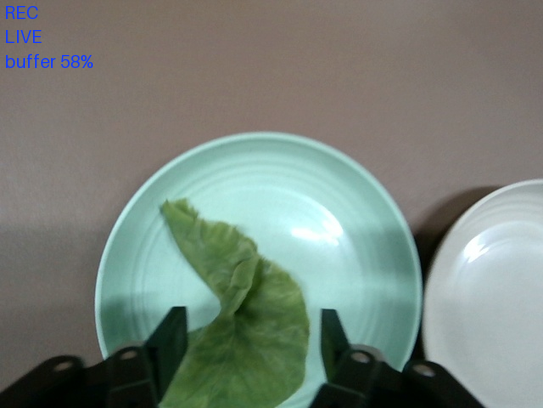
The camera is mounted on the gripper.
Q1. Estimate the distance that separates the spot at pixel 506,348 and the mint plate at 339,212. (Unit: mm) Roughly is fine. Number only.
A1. 161

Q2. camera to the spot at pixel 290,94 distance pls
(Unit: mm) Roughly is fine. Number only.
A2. 232

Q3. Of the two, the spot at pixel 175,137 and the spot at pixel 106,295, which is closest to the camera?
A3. spot at pixel 106,295

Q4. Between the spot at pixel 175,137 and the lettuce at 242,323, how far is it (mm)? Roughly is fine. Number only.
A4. 127

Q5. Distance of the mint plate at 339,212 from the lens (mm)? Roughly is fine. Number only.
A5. 219

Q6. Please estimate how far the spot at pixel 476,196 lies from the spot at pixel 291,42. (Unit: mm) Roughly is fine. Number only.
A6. 179

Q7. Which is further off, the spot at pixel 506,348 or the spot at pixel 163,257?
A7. spot at pixel 506,348

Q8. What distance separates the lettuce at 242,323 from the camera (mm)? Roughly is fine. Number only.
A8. 197

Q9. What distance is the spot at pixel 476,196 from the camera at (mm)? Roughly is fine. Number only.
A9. 248

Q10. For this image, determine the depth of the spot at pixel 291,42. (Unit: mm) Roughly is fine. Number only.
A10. 234

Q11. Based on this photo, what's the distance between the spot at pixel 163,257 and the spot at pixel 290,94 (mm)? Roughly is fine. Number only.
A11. 139

